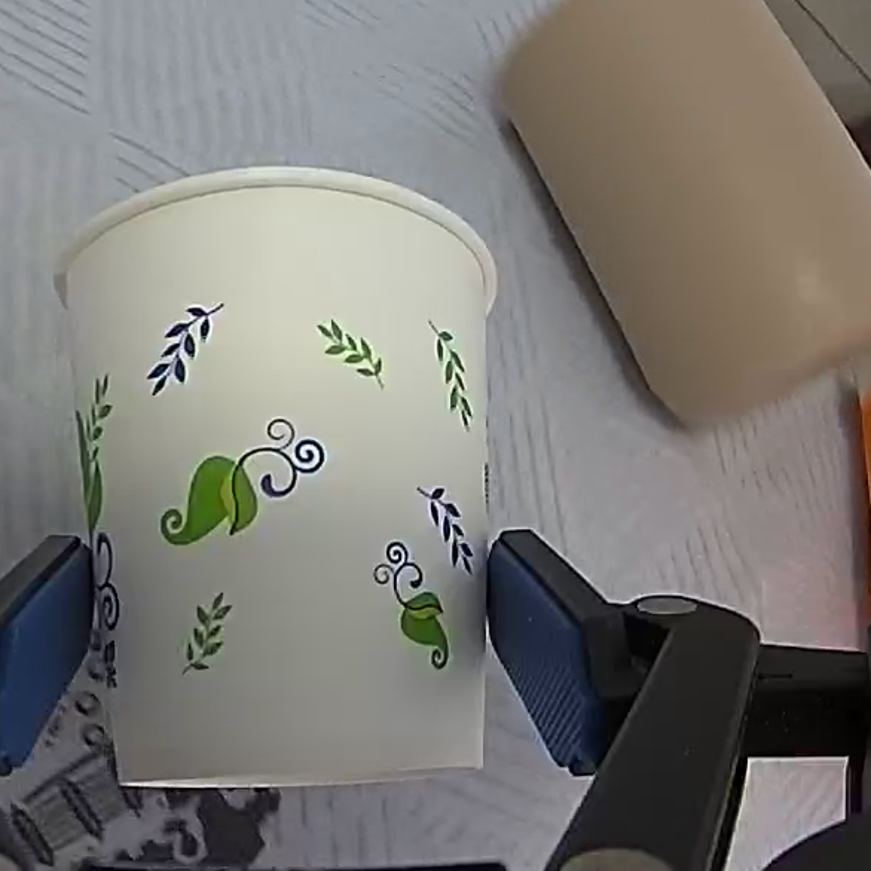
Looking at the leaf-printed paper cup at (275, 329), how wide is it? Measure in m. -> roughly 0.053 meters
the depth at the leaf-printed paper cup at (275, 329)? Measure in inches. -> roughly 5.3 inches
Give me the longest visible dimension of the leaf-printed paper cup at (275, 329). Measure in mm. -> roughly 75 millimeters
